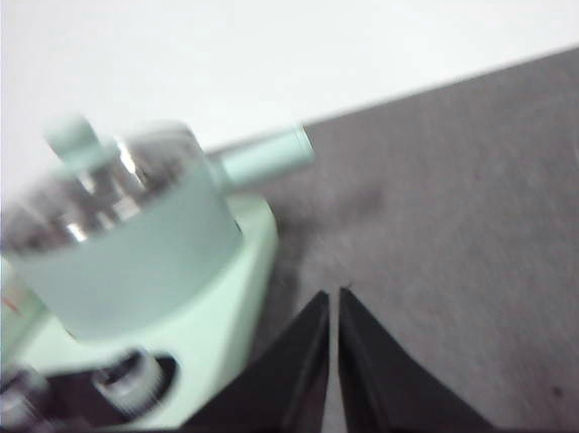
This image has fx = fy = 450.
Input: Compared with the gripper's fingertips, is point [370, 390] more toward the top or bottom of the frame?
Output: Bottom.
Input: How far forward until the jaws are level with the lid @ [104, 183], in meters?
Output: 0.213 m.
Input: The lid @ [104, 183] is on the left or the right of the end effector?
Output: Left.
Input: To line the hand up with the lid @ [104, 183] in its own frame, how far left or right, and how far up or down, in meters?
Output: Left by 0.167 m, down by 0.040 m.
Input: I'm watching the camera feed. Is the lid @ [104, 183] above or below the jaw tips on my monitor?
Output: Above.
